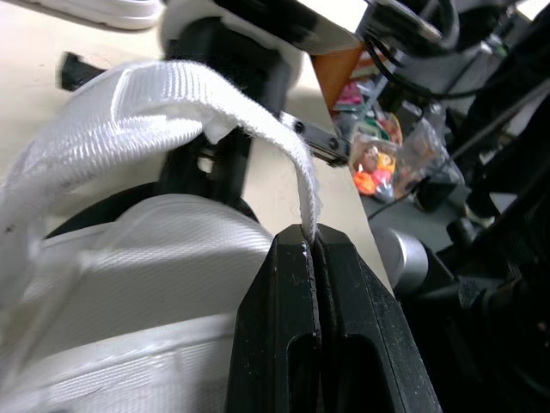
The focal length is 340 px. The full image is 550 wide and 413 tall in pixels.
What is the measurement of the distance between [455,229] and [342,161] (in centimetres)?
49.4

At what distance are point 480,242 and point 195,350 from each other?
0.533 metres

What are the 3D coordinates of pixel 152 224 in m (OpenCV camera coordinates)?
(-0.037, 0.005, 0.102)

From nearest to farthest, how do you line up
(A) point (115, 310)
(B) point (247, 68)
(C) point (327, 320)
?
(C) point (327, 320) < (A) point (115, 310) < (B) point (247, 68)

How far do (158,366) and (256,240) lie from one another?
0.046 m

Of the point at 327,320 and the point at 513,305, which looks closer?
the point at 327,320

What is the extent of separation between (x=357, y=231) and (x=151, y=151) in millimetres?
162

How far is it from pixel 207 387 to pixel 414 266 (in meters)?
0.335

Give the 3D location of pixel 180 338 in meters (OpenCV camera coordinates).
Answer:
(-0.023, 0.031, 0.079)

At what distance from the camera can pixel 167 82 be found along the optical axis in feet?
0.222

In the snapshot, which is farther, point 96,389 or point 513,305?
point 513,305

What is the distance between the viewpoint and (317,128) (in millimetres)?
147

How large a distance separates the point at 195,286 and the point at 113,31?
0.259 metres

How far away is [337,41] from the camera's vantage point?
0.103 m

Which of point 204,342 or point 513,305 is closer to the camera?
point 204,342

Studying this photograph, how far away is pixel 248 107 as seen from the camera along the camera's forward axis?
7.4 cm

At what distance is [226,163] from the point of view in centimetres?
12.7

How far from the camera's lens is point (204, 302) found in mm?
90

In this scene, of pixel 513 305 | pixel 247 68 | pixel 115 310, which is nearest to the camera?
pixel 115 310

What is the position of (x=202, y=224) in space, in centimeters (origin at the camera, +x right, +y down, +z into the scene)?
(-2.3, 0.6, 10.5)

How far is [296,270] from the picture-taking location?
6.9cm

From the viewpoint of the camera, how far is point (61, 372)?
0.227ft

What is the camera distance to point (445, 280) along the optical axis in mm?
366
